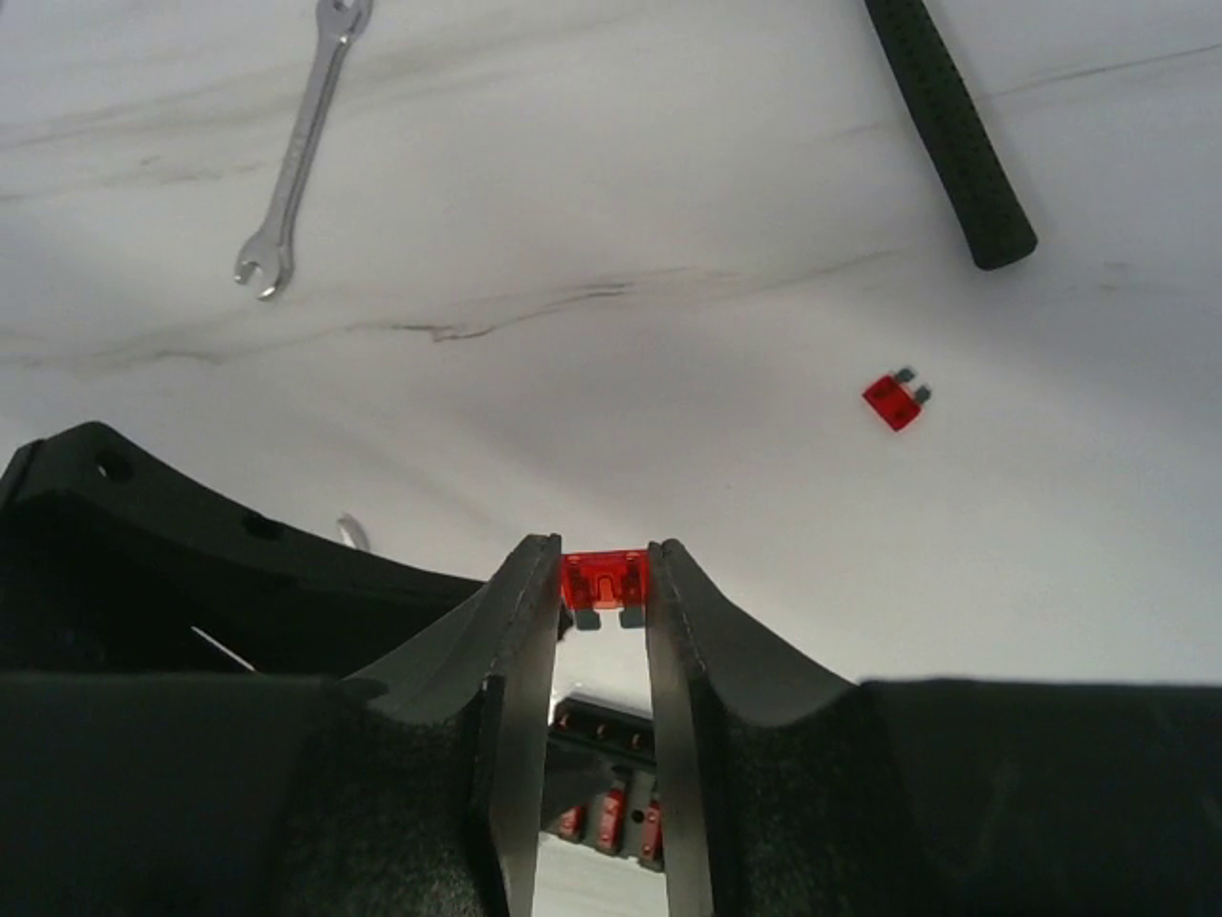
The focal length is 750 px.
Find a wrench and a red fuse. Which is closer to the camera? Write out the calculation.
Wrench: at (264, 253), depth ≈ 37.7 cm
Red fuse: at (888, 396), depth ≈ 27.2 cm
Comparison: 27.2 < 37.7
Closer to the camera: red fuse
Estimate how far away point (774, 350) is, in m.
0.29
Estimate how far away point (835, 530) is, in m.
0.28
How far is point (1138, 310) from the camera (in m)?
0.25
